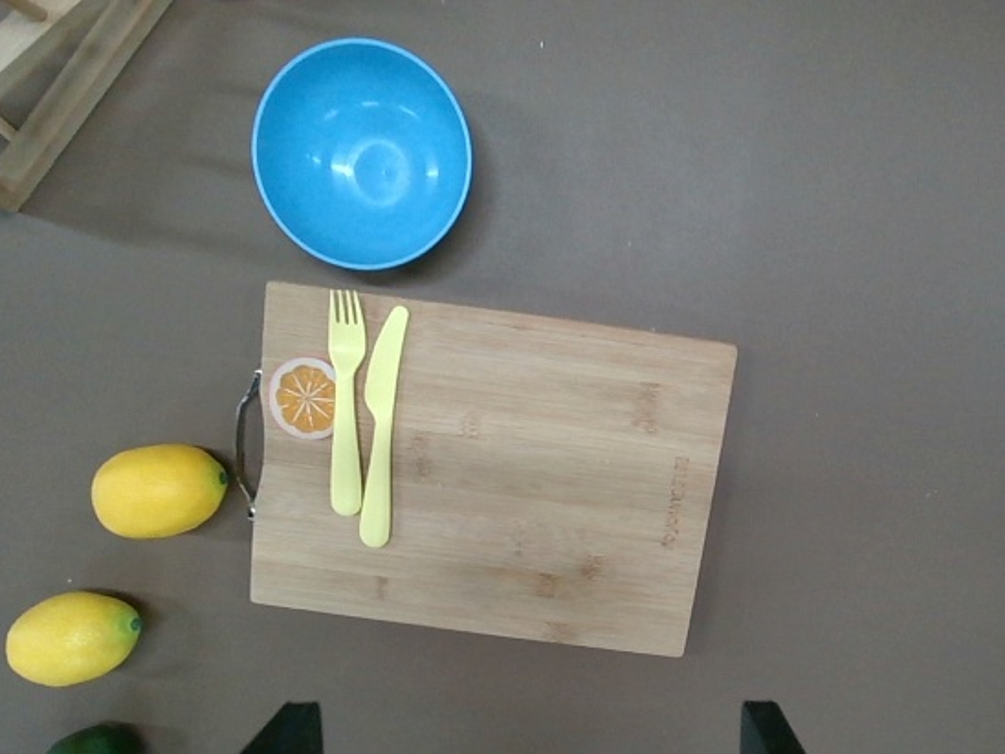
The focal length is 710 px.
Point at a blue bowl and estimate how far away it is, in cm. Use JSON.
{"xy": [362, 136], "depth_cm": 47.0}
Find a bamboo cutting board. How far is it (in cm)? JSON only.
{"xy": [558, 444], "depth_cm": 50.6}
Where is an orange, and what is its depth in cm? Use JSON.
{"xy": [301, 384], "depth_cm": 49.6}
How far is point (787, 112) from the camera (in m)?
0.482
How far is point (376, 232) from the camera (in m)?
0.476
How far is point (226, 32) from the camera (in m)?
0.470
